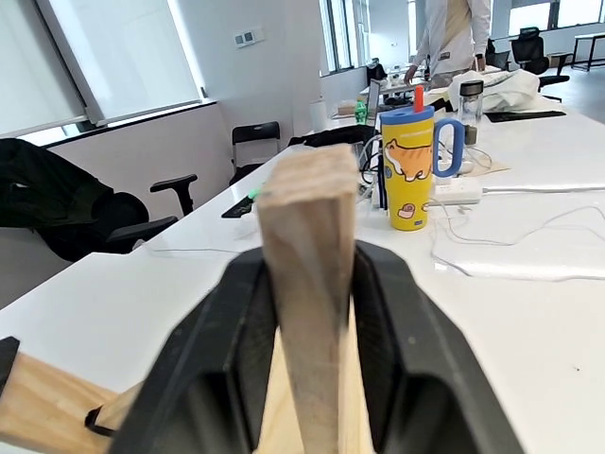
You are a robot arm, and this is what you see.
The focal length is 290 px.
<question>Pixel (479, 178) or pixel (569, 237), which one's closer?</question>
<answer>Pixel (569, 237)</answer>
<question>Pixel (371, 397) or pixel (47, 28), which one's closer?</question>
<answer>Pixel (371, 397)</answer>
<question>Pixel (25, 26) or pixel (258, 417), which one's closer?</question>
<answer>Pixel (258, 417)</answer>
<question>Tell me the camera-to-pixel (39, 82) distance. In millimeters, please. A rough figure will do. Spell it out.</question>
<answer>One thousand four hundred forty-nine millimetres</answer>
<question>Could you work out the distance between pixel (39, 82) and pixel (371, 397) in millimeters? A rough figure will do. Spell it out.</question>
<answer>Two thousand one hundred thirty-six millimetres</answer>
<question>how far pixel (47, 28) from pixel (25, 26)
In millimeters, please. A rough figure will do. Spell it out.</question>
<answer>One hundred eleven millimetres</answer>
